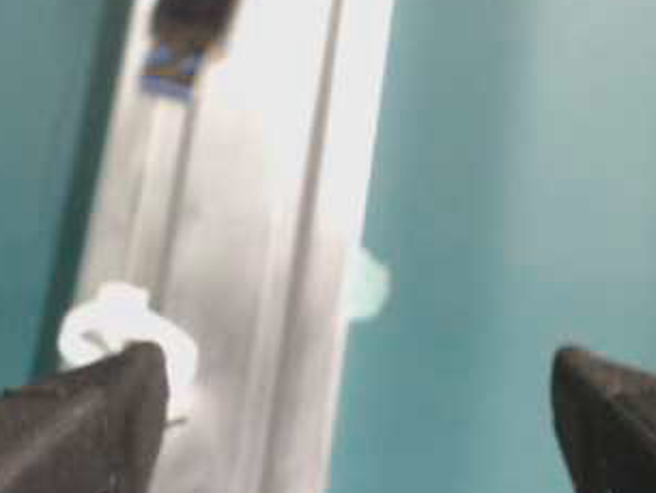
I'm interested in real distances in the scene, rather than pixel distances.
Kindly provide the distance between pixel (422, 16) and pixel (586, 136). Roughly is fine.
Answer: Estimated: 5 centimetres.
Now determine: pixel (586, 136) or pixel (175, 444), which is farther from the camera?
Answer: I'd go with pixel (586, 136).
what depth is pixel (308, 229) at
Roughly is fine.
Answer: Approximately 32 centimetres.
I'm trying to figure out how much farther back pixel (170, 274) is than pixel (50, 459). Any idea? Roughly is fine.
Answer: Looks like 20 centimetres.
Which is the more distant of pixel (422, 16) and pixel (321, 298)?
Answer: Probably pixel (422, 16).
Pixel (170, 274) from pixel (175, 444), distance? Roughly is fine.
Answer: Somewhere around 4 centimetres.
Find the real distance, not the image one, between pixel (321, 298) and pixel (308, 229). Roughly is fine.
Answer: Straight line: 2 centimetres.
